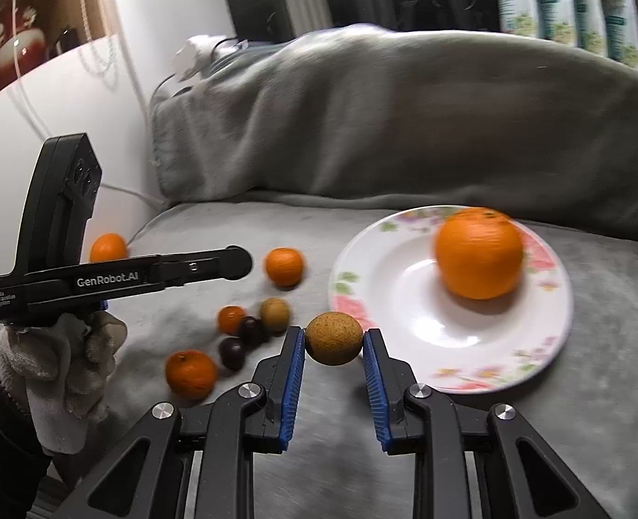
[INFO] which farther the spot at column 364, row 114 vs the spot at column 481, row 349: The spot at column 364, row 114.
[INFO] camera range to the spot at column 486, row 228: 169 mm.
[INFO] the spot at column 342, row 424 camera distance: 153 mm.
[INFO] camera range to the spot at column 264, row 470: 136 mm.
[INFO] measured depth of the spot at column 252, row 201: 420 mm.
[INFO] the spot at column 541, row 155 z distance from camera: 204 mm.
